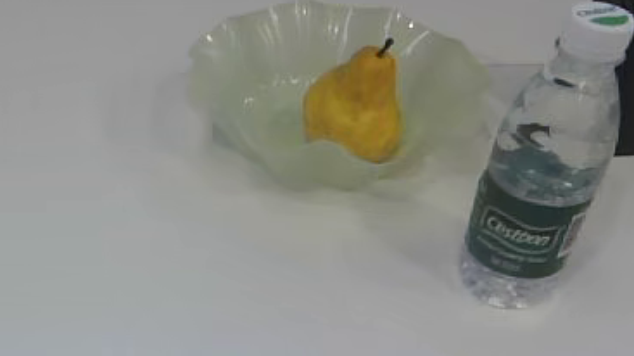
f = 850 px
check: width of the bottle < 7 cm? yes
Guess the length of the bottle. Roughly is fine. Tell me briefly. It's about 18 cm long.
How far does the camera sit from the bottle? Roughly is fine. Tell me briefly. 44 cm, roughly.
